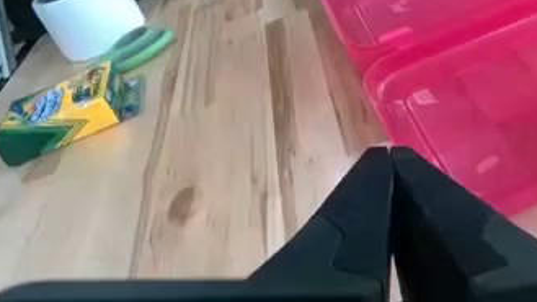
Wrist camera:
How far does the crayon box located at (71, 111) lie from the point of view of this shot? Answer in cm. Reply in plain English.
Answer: The scene depth at the crayon box located at (71, 111) is 42.7 cm.
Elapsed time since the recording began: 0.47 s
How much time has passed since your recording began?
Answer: 0.47 s
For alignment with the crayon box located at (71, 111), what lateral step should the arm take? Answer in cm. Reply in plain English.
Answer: To be in line with the crayon box located at (71, 111), the fingertips should slide 23.3 cm to the left.
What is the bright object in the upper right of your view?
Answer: It is a translucent pink plastic container.
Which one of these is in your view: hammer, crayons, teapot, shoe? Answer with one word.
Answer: Crayons
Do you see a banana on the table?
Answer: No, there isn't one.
